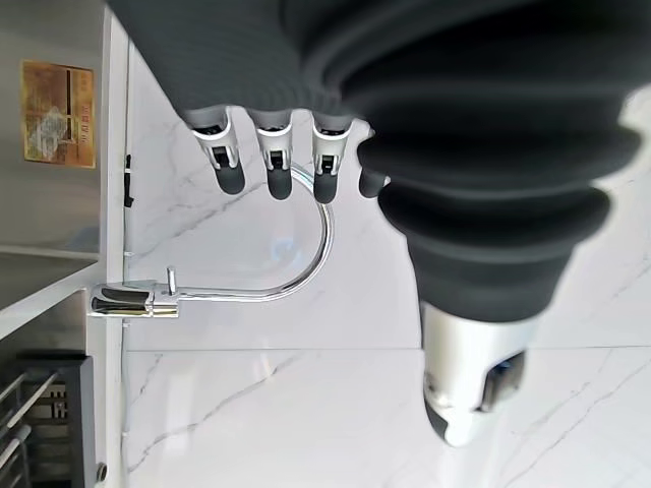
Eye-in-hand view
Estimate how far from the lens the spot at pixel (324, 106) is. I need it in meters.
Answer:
0.073 m, roughly.
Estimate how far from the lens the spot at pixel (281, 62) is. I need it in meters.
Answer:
0.061 m, roughly.
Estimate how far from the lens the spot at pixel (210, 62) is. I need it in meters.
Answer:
0.065 m, roughly.
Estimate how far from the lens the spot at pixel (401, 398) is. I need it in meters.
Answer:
0.704 m, roughly.
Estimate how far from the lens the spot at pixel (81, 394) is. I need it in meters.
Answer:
0.367 m, roughly.
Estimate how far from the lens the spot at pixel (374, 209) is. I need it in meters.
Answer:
0.598 m, roughly.
